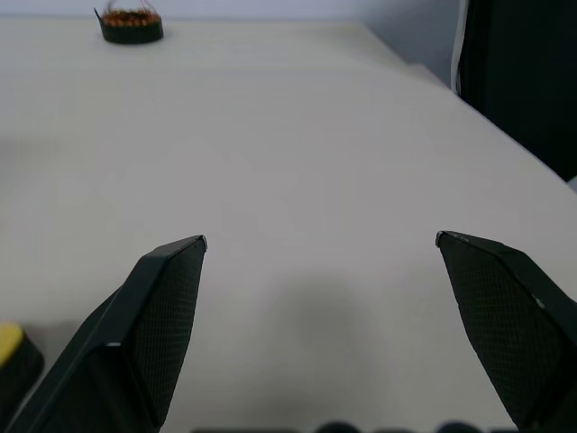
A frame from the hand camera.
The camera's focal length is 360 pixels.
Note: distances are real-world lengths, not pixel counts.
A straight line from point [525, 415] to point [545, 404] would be 6 mm long.
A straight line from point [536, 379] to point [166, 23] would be 613 mm long.
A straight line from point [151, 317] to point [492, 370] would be 73 mm long.
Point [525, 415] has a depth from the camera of 67 mm.
